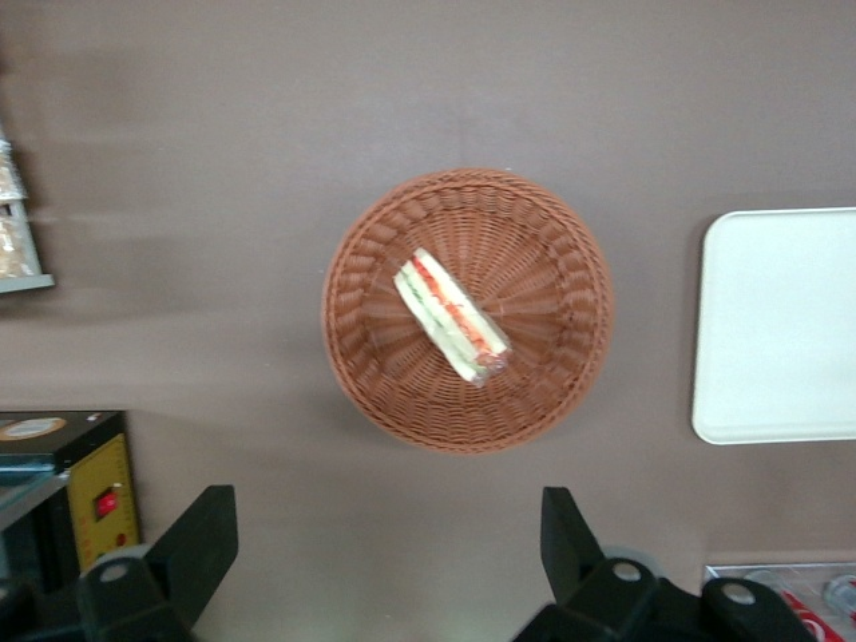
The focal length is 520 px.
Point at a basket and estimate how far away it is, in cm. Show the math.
Position in the image: (359, 351)
Opposite edges: (323, 310), (611, 310)
Size in the image = 611 − 323 = 288 px
Actual size ≈ 29.0 cm
Depth = focal length × actual size ÷ size in the image = 520 × 29.0 ÷ 288 = 52.4 cm
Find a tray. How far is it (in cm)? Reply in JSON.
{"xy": [783, 325], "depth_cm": 58.0}
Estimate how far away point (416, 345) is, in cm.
57.7
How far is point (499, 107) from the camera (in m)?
0.54
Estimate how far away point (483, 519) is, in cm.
62.8
